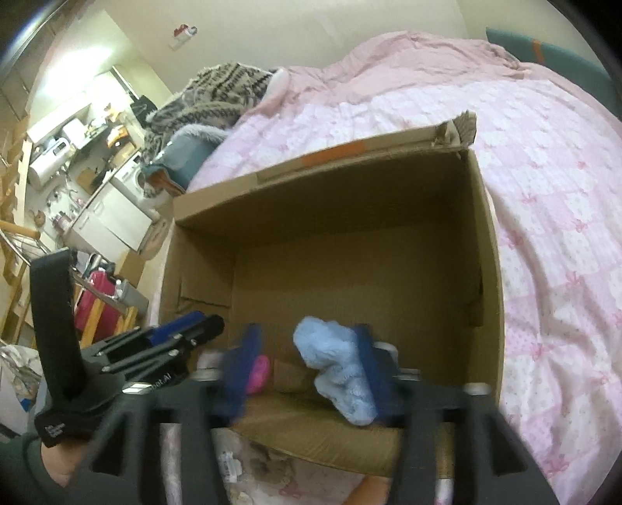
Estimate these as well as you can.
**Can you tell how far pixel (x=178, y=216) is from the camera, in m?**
0.24 meters

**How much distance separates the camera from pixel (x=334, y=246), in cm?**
25 centimeters

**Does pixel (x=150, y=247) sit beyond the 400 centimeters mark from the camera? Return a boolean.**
False

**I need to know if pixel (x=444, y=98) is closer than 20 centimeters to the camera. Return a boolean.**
False

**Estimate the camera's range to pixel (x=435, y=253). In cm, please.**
19 centimeters

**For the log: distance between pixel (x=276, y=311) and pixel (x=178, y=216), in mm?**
157 millimeters

